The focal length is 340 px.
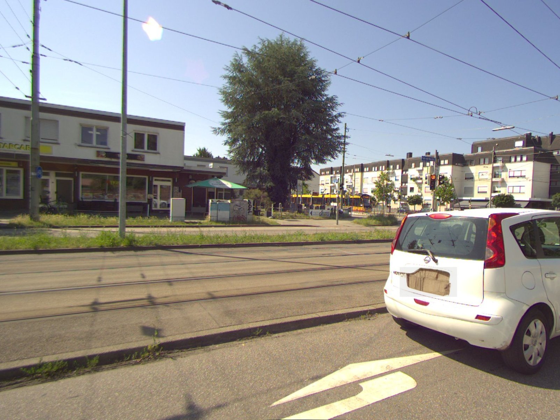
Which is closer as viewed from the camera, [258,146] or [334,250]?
[334,250]

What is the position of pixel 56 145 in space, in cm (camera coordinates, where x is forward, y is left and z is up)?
(2383, 1466, 405)

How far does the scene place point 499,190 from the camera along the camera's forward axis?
63144 mm

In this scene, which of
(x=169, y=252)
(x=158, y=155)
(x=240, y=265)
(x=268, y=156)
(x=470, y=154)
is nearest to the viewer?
(x=240, y=265)

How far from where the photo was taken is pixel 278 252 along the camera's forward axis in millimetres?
9784

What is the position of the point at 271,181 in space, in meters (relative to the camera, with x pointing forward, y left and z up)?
(34.94, 0.85, 2.74)

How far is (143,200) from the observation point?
2812 centimetres

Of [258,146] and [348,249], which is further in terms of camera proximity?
[258,146]

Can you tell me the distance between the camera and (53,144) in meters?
23.8

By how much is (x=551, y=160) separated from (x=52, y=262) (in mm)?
77095

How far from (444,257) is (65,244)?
9.40m

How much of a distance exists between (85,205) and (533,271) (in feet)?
93.7

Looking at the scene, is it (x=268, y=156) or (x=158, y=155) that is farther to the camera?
(x=268, y=156)

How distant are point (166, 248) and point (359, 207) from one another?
178 ft

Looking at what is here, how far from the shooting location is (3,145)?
22.6m

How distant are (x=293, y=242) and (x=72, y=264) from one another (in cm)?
664

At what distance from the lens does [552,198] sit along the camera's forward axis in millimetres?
55283

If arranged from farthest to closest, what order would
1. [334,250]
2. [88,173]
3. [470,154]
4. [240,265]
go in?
[470,154] > [88,173] > [334,250] > [240,265]

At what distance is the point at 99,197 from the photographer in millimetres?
26800

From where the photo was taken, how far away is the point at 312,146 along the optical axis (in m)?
37.0

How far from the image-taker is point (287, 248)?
10866 mm

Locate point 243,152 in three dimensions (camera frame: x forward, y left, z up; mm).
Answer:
(37012, 3818, 5852)

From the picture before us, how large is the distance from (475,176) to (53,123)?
229ft
